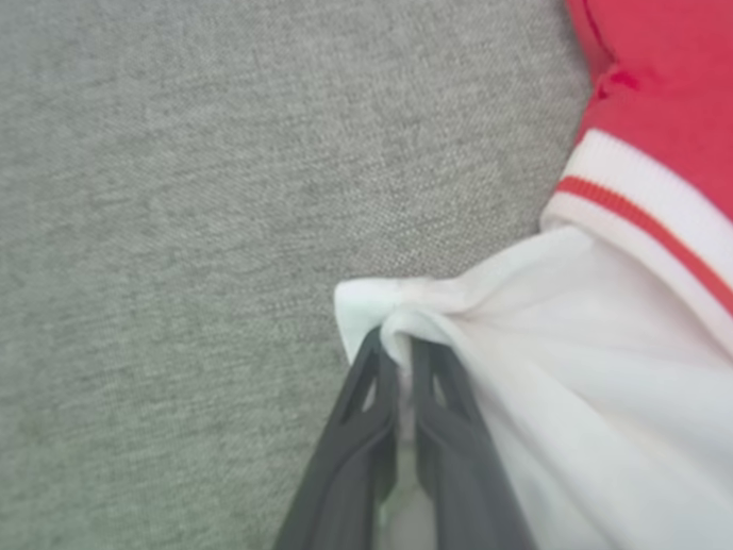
From the camera, how far is point (596, 171), in centimetres? Number only.
9.5
point (86, 221) further than 5 centimeters from cam
(Y/N)
Y
distance from camera to point (677, 311), in centimetres? Number only.
8.9
Give me the depth of point (392, 265). Answer in centimetres. Number only.
9.9
distance camera point (463, 475)
Answer in centimetres. Number only.
6.7
I want to know how far point (306, 83) is from the camera. Answer in centimetres. Number only.
11.6
Please verify whether the lens is less than 17 centimeters from point (432, 399). (Y/N)
Y
